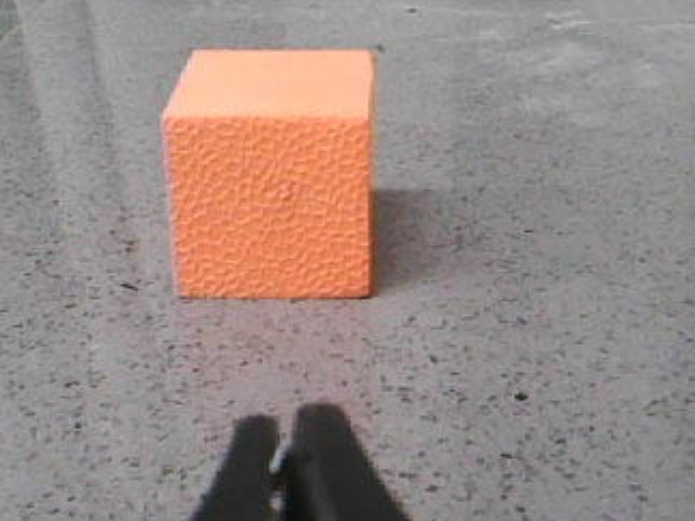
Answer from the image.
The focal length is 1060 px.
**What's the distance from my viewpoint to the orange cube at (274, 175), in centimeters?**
around 30.2 centimeters

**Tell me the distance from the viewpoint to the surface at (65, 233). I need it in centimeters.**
around 36.1 centimeters

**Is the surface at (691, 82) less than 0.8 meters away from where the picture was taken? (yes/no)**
yes

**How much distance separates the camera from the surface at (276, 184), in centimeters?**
around 30.4 centimeters

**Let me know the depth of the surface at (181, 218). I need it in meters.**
around 0.309 meters

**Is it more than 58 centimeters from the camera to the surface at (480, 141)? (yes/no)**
no

